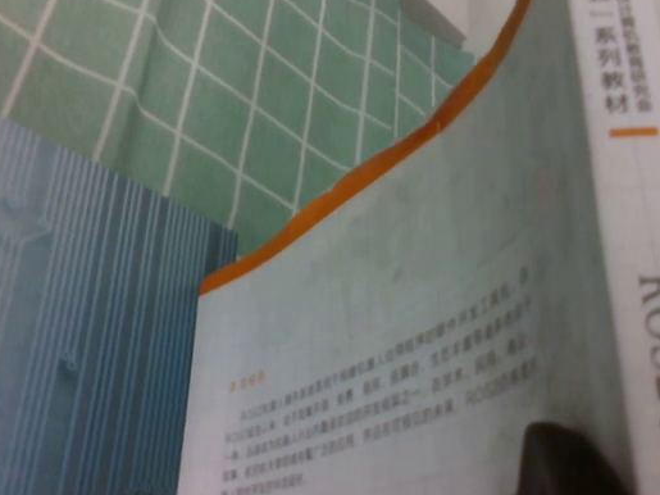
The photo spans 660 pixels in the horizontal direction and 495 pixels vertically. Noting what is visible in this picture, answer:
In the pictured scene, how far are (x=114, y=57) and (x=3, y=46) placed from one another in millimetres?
59

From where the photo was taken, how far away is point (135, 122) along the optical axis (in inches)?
15.11

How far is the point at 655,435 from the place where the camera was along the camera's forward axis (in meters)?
0.10

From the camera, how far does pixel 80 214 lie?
1.059ft

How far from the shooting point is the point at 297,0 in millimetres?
530

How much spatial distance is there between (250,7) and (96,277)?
0.24 metres

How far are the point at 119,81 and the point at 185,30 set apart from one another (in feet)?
0.23

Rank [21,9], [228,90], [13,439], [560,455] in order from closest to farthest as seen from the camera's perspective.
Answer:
[560,455] → [13,439] → [21,9] → [228,90]

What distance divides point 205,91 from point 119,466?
219 millimetres

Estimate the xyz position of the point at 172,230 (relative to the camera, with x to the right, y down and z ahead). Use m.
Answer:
(-0.073, -0.008, 0.357)

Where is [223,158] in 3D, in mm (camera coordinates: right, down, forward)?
(-59, -49, 425)

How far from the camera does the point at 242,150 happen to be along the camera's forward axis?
44.0 cm

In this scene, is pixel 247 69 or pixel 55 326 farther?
pixel 247 69

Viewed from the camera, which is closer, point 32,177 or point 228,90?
point 32,177

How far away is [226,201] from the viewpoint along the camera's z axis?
415 mm

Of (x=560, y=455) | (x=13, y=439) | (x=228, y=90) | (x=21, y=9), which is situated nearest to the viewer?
(x=560, y=455)

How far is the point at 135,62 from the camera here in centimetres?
39.8

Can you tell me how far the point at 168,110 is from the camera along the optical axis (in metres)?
0.40

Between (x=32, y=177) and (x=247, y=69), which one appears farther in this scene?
(x=247, y=69)

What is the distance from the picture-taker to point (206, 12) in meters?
0.46

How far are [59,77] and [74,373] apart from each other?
0.15 m

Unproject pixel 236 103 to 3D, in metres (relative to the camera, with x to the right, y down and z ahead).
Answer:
(-0.054, -0.084, 0.448)
